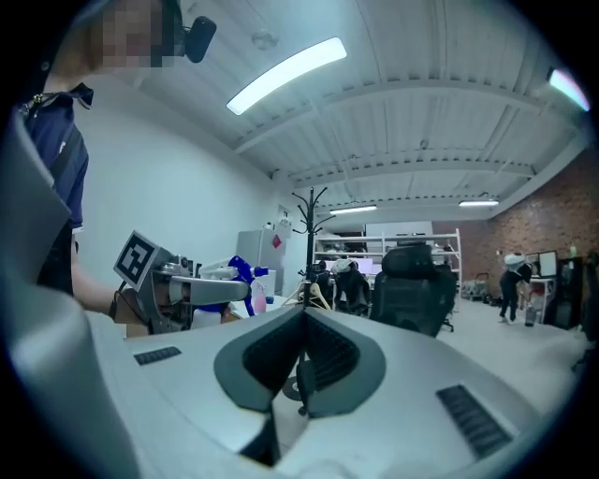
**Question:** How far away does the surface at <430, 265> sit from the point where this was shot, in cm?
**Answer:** The surface at <430, 265> sits about 50 centimeters away.

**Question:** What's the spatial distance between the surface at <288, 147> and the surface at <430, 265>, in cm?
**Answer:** Approximately 226 centimeters.

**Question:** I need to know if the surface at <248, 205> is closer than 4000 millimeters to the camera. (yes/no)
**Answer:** Yes.

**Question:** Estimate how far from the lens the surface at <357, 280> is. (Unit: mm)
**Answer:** Maybe 1963 millimeters.

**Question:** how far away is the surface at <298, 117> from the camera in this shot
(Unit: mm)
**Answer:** Looks like 1266 millimeters.

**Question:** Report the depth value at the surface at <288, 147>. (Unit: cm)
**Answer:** Roughly 196 centimeters from the viewpoint.

